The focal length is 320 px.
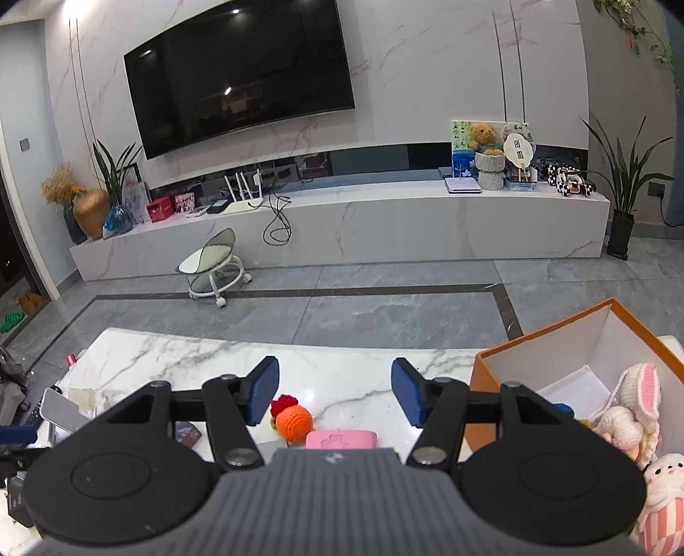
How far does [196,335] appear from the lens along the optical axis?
1.236 metres

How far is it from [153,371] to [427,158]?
145.6cm

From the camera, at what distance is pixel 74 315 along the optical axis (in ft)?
5.264

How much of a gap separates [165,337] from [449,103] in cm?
145.0

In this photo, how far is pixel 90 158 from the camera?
168.8cm

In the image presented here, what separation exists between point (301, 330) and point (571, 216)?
1296 millimetres

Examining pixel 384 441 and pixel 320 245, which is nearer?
pixel 384 441

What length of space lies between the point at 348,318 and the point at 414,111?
99.5 centimetres

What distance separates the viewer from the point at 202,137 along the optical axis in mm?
1435

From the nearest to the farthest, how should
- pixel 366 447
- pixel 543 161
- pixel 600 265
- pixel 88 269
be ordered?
1. pixel 366 447
2. pixel 600 265
3. pixel 543 161
4. pixel 88 269

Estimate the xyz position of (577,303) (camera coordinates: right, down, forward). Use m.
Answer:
(0.949, 0.060, 1.002)

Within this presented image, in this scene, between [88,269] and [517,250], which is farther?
[88,269]

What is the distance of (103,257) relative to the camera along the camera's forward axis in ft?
6.089

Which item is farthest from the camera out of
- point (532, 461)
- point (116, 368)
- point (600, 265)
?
point (600, 265)

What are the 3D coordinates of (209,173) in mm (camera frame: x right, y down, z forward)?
(-730, -663, 1658)

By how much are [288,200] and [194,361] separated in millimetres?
1138

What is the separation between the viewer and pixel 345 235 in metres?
1.440

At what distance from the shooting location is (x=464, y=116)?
4.140 ft

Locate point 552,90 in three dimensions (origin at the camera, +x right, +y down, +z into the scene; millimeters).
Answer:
(1043, -955, 1057)

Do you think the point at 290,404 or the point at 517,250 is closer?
the point at 290,404

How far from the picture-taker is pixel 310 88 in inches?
48.45

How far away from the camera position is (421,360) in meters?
0.423

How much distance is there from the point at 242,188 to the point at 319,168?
418 millimetres
